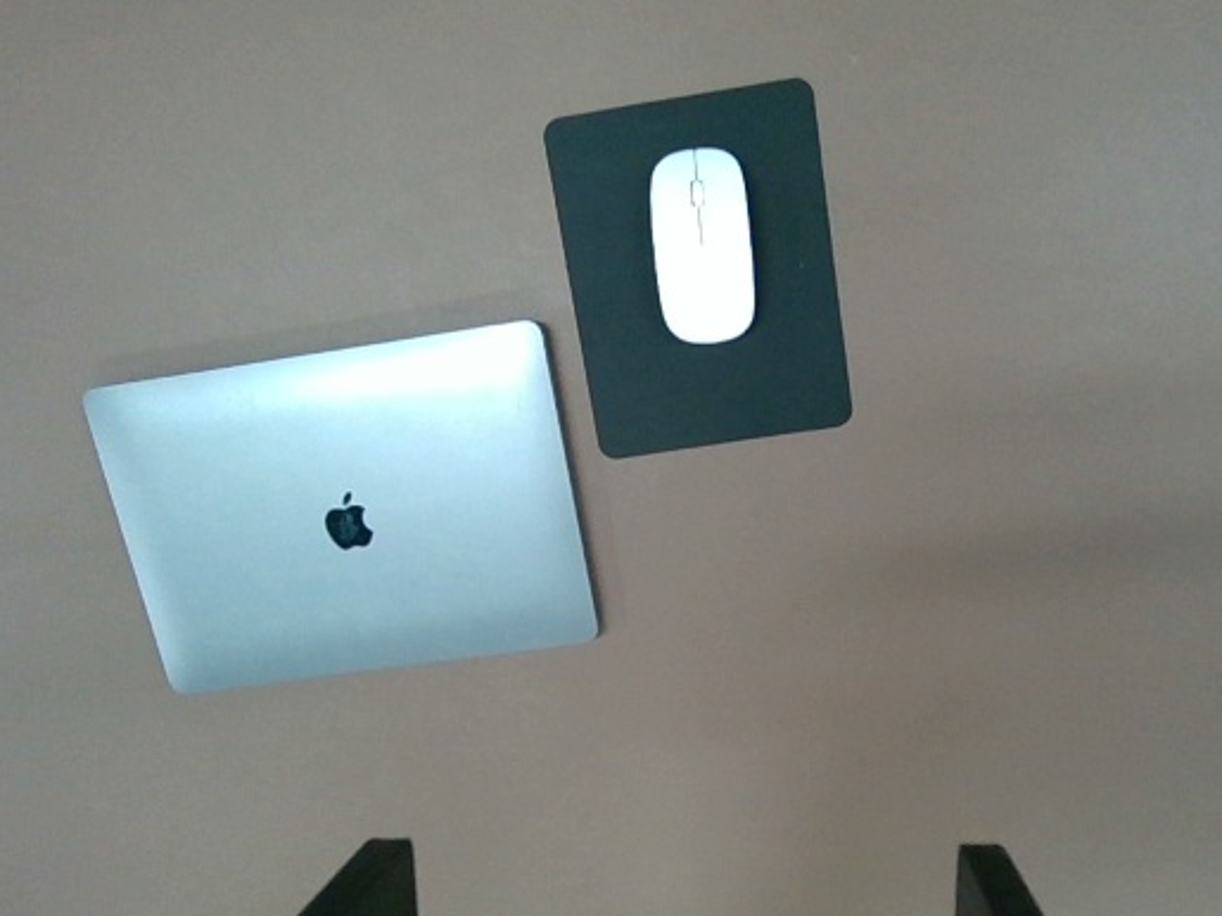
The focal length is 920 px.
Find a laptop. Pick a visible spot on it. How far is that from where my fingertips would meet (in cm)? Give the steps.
Where the fingertips would meet: pixel (685, 891), depth ~ 16.4 cm
Laptop: pixel (352, 509), depth ~ 59.8 cm
Forward = object depth - fingertip depth = 59.8 - 16.4 = 43.4 cm
Right of the fingertips ~ -24.5 cm
Down from the fingertips ~ -8.5 cm
Straight-line distance = sqrt(forward**2 + right**2 + down**2) = sqrt(43.4**2 + (-24.5)**2 + (-8.5)**2) = 50.6 cm
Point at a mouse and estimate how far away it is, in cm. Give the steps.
Position in the image: (701, 219)
Opposite edges: (693, 147), (711, 344)
Apparent span = sqrt((711 - 693)**2 + (344 - 147)**2) = 198 px
Physical span ~ 11.4 cm
Distance from the camera = focal length * physical span / apparent span = 920 * 11.4 / 198 = 53.0 cm
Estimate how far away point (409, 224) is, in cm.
56.5
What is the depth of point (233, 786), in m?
0.66
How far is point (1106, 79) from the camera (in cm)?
54.1
